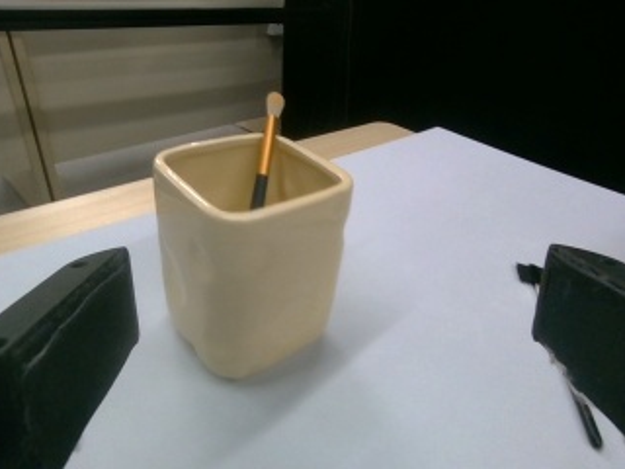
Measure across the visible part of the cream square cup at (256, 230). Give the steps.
Real size ~ 13.3 cm
Edges: (248, 134), (269, 366)
Size in pixels = sqrt((269 - 248)**2 + (366 - 134)**2) = 233 px
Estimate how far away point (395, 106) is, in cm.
132.8
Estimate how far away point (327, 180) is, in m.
0.224
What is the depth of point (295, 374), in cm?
24.6
